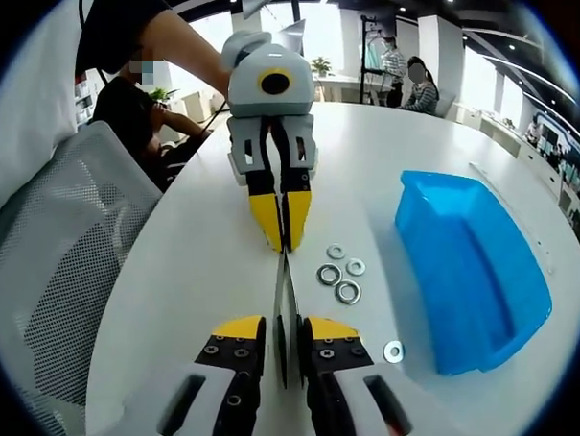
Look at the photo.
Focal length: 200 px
Operator: Is the point at column 341, row 179 more in the foreground than the point at column 332, row 363? Answer in JSON.
Robot: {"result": false}
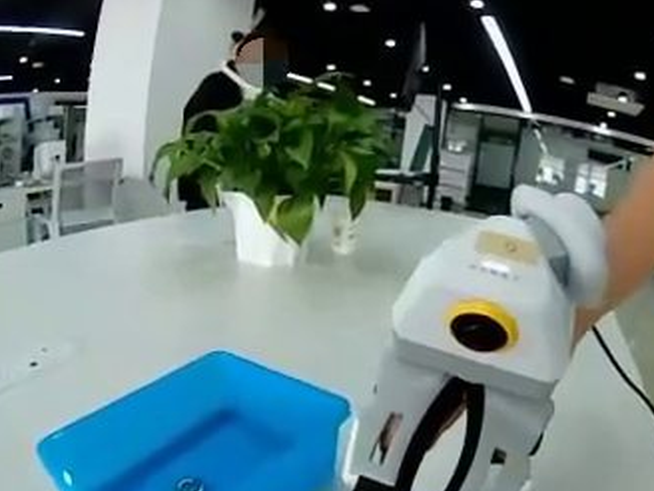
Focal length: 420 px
Operator: Is the point at column 244, row 276 more in the foreground than the point at column 585, row 180? Answer in JSON.
Robot: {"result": true}
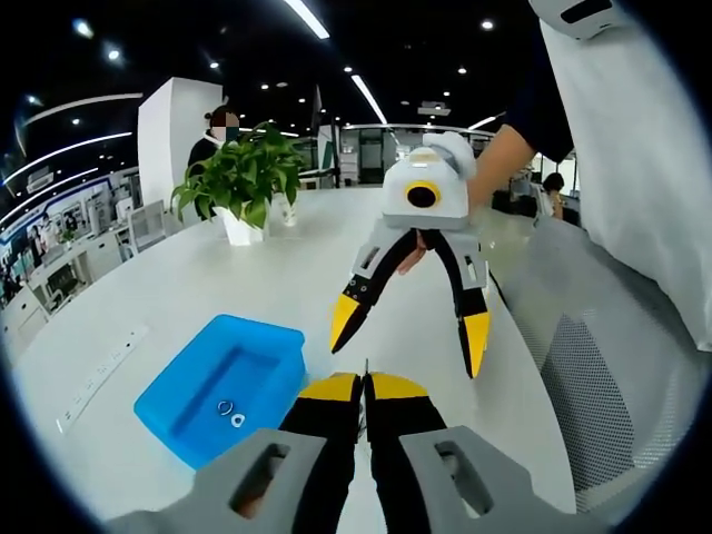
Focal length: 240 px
Operator: Is the point at column 528, row 255 more in the foreground than the point at column 312, row 277? Answer in JSON.
Robot: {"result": true}
